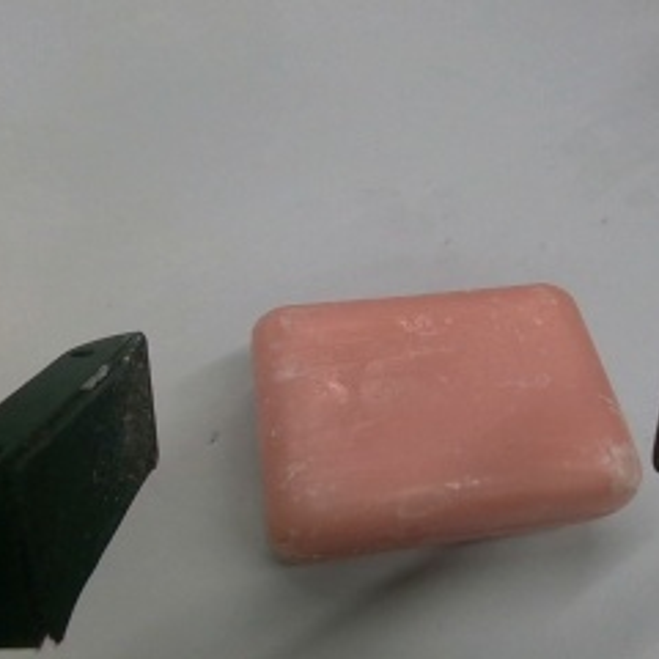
1. For a 100 mm opening, is the pink soap bar at pixel (446, 432) narrow enough? Reply YES or NO.
YES
2. Sanity check: how long is the pink soap bar at pixel (446, 432) really?
73 mm end to end.
